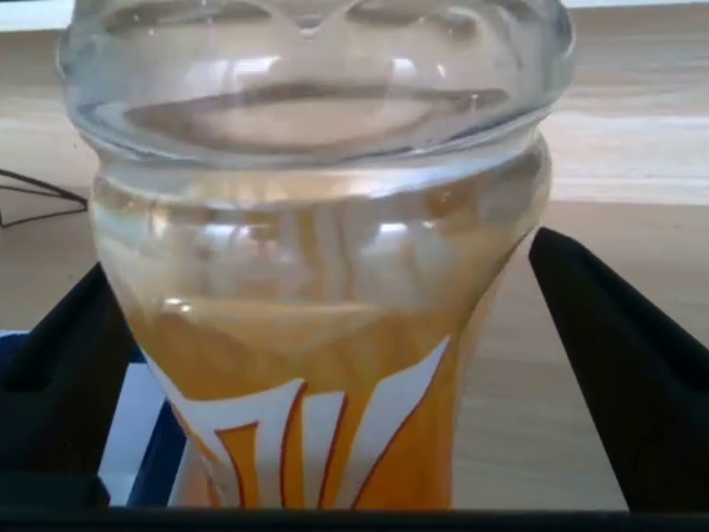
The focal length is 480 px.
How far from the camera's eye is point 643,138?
384 millimetres

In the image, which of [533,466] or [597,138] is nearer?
[533,466]

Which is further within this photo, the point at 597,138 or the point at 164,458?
the point at 597,138

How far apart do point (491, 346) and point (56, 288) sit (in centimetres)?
28.8

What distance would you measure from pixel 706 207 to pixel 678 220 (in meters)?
0.040

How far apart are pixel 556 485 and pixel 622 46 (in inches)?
12.33

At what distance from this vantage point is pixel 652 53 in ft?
1.167

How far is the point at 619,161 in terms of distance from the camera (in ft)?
1.295

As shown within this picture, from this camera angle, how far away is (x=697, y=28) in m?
0.344

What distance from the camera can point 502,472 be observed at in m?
0.192

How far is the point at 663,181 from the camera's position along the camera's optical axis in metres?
0.396

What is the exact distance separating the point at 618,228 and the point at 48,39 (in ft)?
1.690

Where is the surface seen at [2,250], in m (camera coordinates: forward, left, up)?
(0.365, 0.286, 0.013)

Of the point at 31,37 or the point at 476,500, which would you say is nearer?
the point at 476,500

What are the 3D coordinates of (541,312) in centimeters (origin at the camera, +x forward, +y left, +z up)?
(27.9, -10.3, -2.6)

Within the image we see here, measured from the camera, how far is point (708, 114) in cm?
36.9

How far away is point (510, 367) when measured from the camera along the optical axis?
24.1 centimetres
